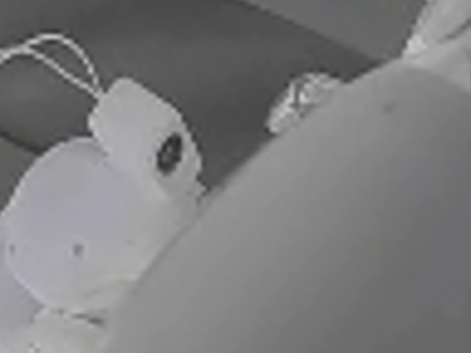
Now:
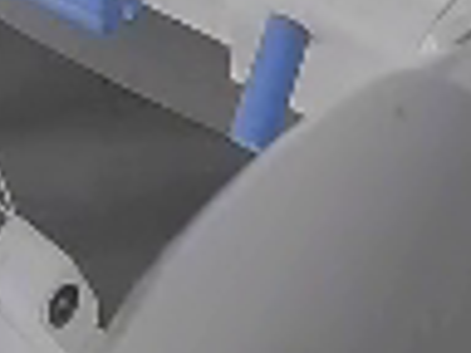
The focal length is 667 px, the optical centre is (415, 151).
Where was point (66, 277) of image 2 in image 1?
[171, 127]
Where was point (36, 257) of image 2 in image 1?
[143, 110]
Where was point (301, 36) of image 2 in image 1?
out of view
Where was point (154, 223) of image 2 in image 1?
[229, 117]
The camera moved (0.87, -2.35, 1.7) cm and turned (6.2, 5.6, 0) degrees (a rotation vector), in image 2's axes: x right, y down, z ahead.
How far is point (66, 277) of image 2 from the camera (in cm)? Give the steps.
Same point in image 1: (171, 127)
Lens distortion: too large to triangulate
Depth ~ 26.9 cm
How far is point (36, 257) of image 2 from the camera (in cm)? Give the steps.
Same point in image 1: (143, 110)
Lens distortion: too large to triangulate
Depth ~ 26.6 cm
